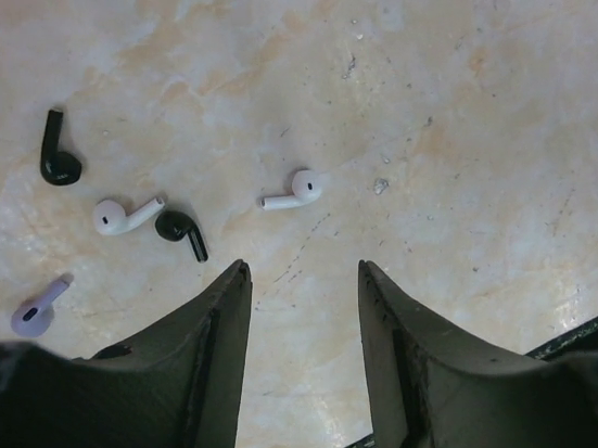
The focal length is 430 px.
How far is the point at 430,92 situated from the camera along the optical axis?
224 millimetres

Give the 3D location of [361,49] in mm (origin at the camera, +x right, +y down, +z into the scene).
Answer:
(31, -87, 209)

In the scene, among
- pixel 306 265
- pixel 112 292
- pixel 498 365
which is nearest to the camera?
pixel 498 365

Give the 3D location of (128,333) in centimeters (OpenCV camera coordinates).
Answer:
(-9.0, 5.8, 22.6)

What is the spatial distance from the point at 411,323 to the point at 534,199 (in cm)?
21.4

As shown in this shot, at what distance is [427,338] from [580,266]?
0.27 m

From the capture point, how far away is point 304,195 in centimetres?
22.3

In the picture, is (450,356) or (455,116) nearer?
(450,356)

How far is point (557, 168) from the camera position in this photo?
0.850 ft

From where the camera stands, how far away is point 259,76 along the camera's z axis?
0.661 feet

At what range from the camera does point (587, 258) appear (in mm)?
288

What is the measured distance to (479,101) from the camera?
0.23m

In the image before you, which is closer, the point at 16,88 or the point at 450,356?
the point at 450,356

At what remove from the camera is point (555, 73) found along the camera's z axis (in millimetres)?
238

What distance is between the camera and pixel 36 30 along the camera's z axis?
0.17 m

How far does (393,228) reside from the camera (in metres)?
0.24

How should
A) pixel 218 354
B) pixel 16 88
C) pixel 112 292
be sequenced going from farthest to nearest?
1. pixel 112 292
2. pixel 16 88
3. pixel 218 354

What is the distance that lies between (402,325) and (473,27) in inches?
7.60

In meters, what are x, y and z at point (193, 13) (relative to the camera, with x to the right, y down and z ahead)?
(-0.047, -0.094, 0.186)

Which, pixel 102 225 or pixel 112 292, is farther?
pixel 112 292

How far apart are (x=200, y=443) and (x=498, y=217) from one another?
0.772 feet

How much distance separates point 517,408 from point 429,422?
0.075 feet

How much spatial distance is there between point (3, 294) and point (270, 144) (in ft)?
0.49
